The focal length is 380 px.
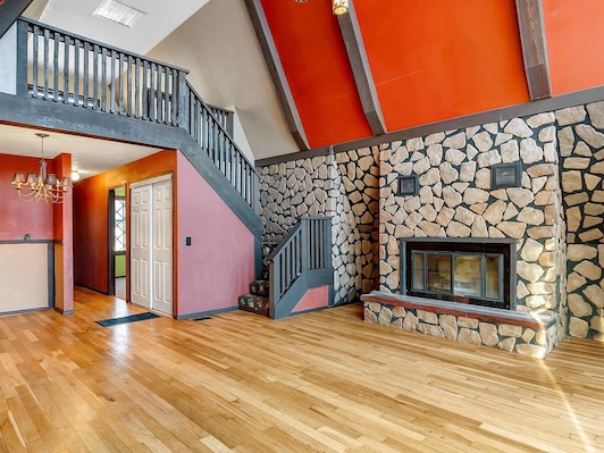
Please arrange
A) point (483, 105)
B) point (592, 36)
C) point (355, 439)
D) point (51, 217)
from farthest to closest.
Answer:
point (51, 217)
point (483, 105)
point (592, 36)
point (355, 439)

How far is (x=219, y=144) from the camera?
611cm

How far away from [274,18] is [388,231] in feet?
11.4

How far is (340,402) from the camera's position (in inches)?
109

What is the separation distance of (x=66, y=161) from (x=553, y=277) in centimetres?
663

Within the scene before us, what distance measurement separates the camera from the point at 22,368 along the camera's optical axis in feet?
11.0

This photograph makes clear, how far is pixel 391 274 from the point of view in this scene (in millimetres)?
5384

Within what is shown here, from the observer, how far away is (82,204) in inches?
332

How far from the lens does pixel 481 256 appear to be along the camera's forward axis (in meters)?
4.62

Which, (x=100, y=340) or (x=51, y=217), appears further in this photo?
(x=51, y=217)

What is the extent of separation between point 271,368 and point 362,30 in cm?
413

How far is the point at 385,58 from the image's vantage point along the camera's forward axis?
4.91m

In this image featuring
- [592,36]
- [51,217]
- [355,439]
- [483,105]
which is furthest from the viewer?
[51,217]

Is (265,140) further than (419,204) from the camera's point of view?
Yes

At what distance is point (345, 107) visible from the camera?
223 inches

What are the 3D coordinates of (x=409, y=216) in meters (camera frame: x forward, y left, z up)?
(5.24, -1.43, 0.13)

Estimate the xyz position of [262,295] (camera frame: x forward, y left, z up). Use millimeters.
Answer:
(5954, 626, -1093)

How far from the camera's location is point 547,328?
3.93m

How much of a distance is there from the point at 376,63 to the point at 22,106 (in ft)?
13.7

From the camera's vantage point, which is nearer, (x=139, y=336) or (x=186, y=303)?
(x=139, y=336)

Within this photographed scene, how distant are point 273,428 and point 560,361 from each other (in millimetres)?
2984

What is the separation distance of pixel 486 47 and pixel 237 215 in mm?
3901

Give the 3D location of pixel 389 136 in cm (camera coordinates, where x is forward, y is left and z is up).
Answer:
(548, -123, 126)
